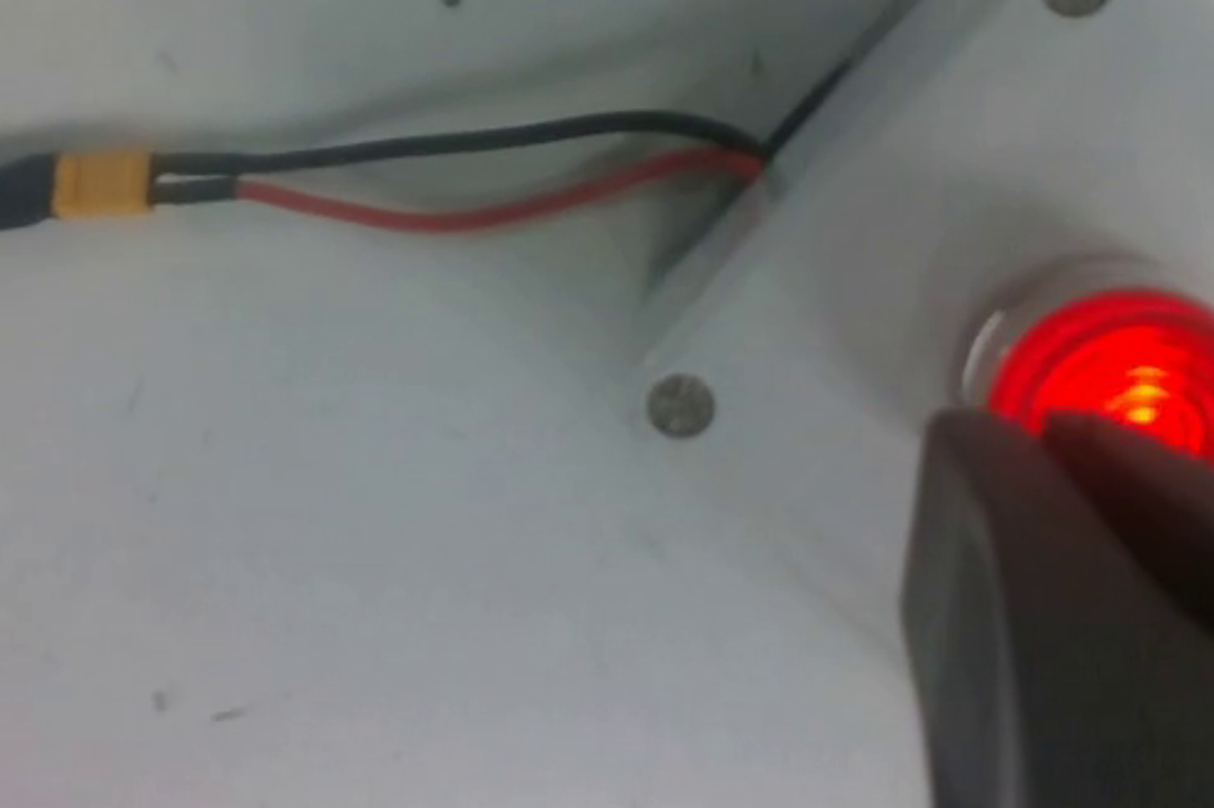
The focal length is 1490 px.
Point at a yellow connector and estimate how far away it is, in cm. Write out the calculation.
Position in the image: (105, 184)
Opposite edges: (55, 184), (149, 184)
Size in the image = 149 - 55 = 94 px
True size: about 1.6 cm
Depth = focal length * true size / size in the image = 1490 * 1.6 / 94 = 25.4 cm
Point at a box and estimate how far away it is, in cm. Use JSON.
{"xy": [913, 255], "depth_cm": 16.1}
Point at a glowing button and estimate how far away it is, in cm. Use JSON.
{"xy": [1136, 369], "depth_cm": 14.7}
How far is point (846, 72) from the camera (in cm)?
22.9
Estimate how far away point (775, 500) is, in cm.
17.0
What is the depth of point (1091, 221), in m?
0.157
